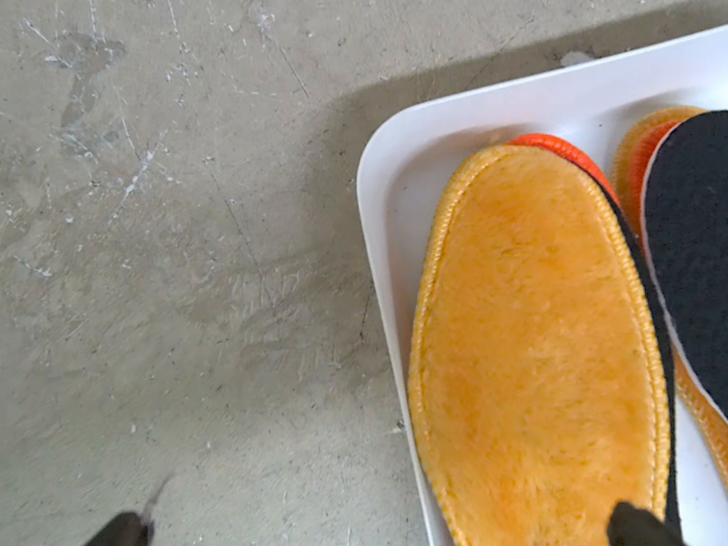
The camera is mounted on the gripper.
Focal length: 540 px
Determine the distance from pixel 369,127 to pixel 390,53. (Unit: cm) 3.2 cm.
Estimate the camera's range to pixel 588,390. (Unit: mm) 169 mm.
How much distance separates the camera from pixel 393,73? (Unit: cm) 22.8 cm.
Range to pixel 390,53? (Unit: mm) 229 mm.
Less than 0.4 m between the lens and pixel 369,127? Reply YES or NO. YES.
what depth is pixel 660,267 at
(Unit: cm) 17.9 cm.
